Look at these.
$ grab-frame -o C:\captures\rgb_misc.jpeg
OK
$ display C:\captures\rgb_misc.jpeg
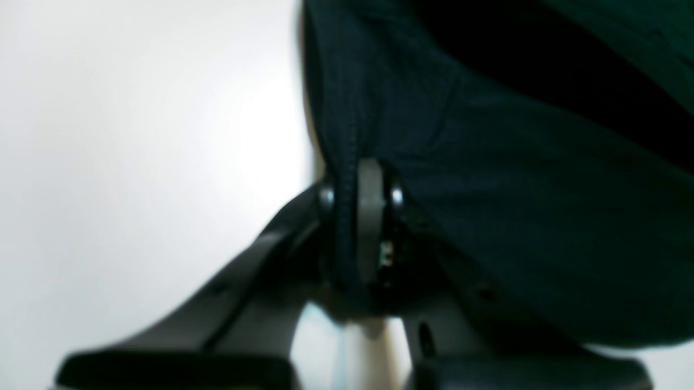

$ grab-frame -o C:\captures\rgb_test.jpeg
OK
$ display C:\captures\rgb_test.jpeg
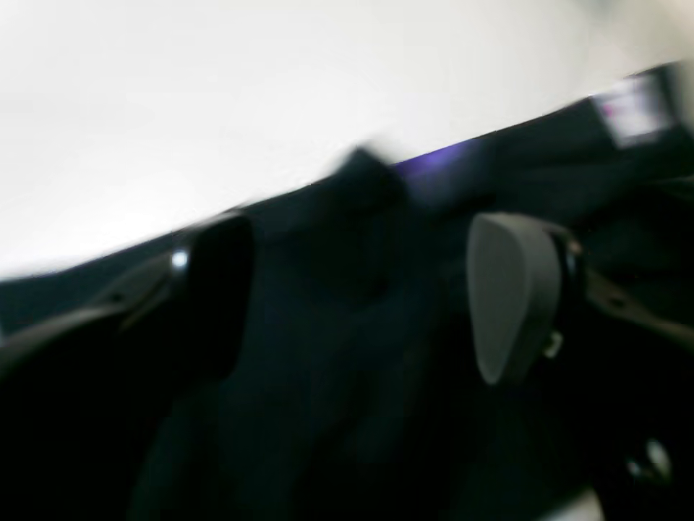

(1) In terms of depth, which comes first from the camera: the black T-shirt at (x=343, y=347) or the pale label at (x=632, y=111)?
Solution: Should be the black T-shirt.
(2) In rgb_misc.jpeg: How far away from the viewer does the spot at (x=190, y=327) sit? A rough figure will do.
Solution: Looks like 5 centimeters.
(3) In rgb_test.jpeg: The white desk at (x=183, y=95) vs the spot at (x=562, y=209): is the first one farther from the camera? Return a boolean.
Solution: True
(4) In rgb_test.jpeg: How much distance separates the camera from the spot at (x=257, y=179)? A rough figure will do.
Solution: Roughly 23 centimeters from the viewpoint.
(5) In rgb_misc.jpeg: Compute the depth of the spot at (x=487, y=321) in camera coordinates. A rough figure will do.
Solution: 5 centimeters.
